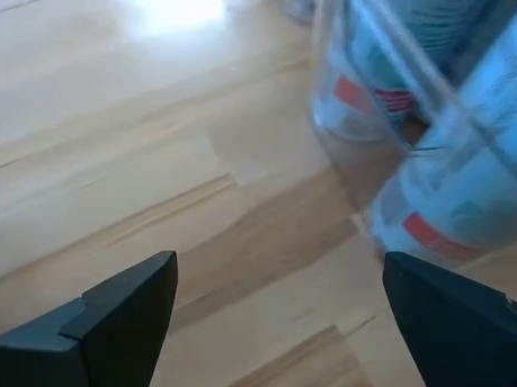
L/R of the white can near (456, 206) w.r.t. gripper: right
